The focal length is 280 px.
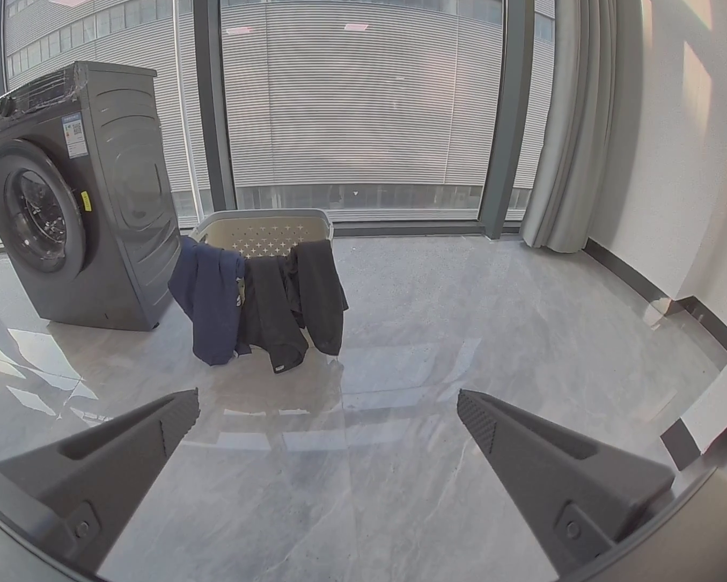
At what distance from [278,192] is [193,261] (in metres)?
0.891

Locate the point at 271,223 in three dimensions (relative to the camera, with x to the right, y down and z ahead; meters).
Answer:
(-0.281, -0.205, 0.811)

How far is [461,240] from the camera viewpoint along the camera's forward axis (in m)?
1.517

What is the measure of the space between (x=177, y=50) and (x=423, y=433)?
168.5cm

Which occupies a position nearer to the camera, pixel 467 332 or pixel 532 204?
pixel 467 332

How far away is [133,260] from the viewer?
651 millimetres

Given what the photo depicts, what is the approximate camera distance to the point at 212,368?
0.719 metres

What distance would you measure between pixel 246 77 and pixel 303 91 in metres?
0.280

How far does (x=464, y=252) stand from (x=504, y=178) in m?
0.459

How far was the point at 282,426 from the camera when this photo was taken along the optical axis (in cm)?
61.9

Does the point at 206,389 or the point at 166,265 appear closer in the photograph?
the point at 206,389

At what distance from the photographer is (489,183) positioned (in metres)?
1.482

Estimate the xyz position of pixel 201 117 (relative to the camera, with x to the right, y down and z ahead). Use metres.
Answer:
(-0.670, -0.723, 0.908)

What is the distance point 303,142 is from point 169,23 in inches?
34.62

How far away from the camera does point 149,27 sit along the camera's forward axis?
0.674m

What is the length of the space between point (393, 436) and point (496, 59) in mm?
1713

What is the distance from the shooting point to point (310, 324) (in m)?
0.668

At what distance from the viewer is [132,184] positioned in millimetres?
608

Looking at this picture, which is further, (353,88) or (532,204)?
(532,204)

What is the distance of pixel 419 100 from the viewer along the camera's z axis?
3.896 feet

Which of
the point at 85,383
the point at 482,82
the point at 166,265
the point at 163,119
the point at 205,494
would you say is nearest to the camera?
the point at 205,494

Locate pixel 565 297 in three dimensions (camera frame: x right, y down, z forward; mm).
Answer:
(898, 52, 1127)

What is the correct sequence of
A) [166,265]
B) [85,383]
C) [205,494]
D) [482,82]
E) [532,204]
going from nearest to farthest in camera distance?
[205,494]
[85,383]
[166,265]
[482,82]
[532,204]
